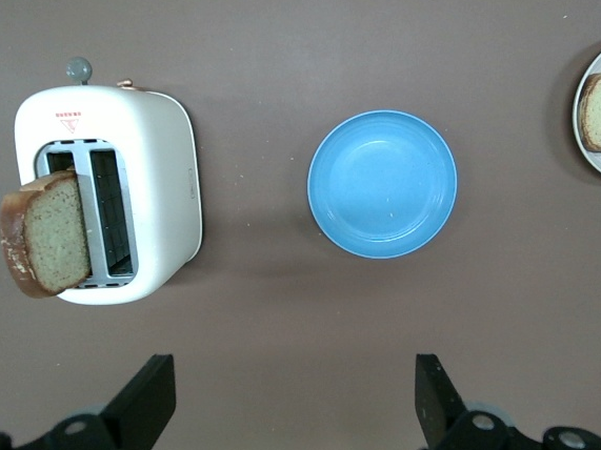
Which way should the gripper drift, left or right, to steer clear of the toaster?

right

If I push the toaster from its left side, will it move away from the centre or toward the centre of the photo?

toward the centre

